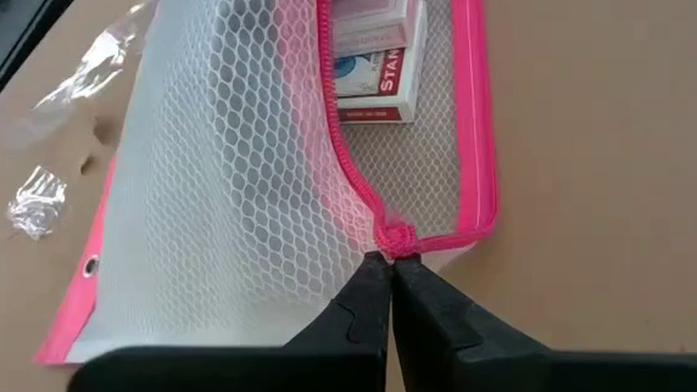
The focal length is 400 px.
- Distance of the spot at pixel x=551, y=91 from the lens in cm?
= 20
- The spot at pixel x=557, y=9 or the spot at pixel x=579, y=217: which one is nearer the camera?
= spot at pixel x=579, y=217
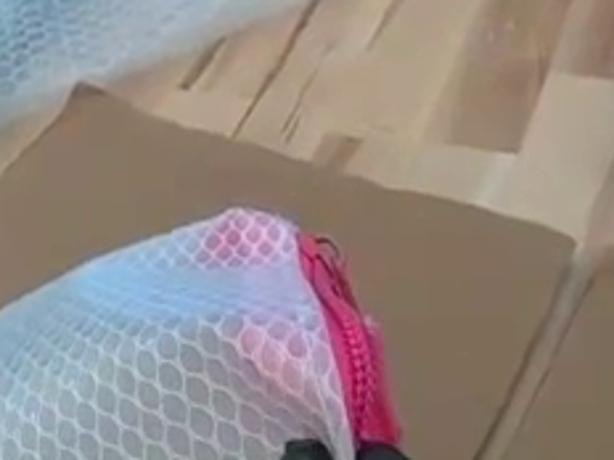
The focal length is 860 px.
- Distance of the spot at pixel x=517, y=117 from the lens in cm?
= 39
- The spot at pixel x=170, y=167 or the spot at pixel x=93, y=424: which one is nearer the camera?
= spot at pixel x=93, y=424
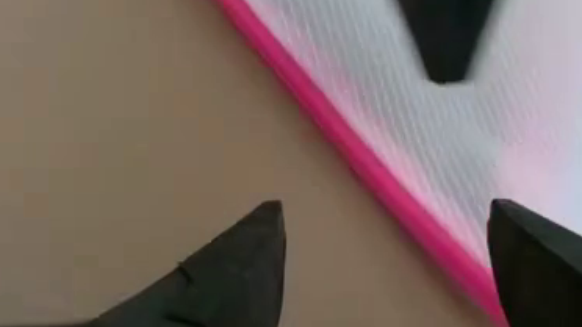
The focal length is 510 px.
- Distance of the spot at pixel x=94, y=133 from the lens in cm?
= 17
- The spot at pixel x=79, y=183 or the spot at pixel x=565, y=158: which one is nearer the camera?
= spot at pixel x=79, y=183
